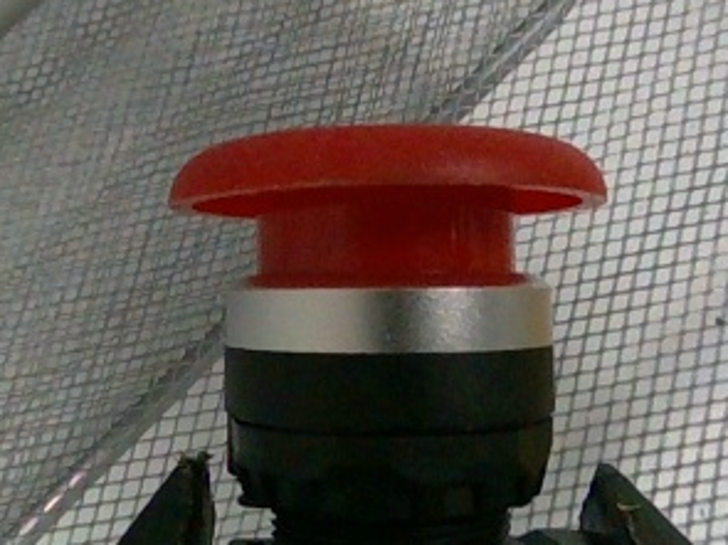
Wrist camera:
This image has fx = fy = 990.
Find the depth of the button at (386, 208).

about 81 millimetres

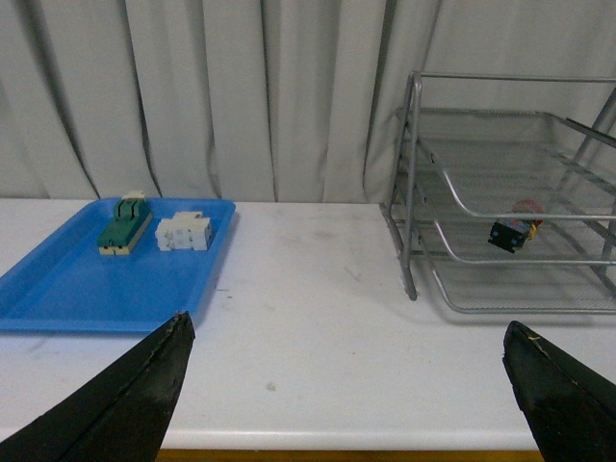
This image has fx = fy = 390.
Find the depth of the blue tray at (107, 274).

about 547 millimetres

